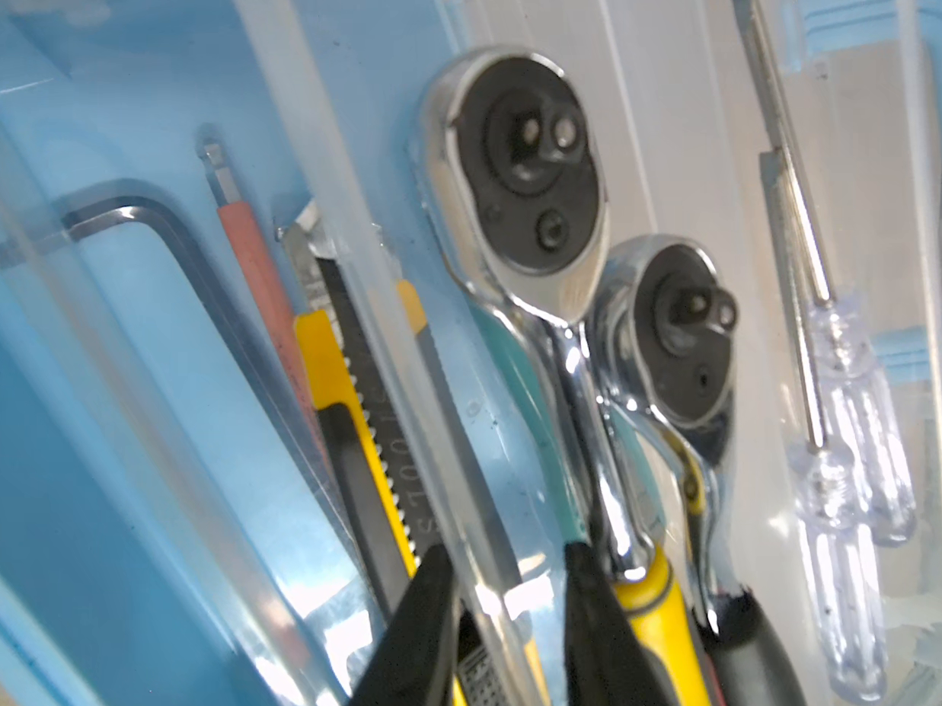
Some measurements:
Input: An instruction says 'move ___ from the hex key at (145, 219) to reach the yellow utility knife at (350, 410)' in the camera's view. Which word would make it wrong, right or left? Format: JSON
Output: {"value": "left"}
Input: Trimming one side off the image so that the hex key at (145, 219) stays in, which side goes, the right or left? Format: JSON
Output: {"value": "right"}
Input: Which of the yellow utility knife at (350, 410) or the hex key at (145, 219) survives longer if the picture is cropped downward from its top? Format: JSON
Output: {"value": "the yellow utility knife"}
